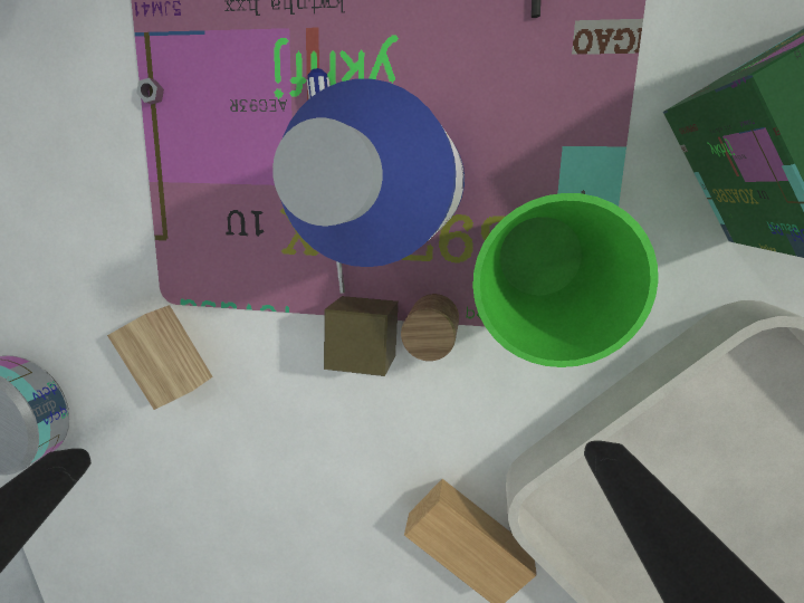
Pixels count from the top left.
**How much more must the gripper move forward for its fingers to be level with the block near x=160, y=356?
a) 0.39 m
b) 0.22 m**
b)

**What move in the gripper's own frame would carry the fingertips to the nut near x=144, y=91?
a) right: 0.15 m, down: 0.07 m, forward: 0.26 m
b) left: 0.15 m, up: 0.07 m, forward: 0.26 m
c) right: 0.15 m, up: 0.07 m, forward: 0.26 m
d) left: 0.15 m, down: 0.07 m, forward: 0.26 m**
b)

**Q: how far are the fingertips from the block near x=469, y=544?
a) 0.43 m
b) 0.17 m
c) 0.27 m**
c)

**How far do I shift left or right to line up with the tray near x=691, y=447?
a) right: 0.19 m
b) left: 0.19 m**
a)

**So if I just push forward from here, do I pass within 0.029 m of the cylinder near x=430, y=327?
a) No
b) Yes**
a)

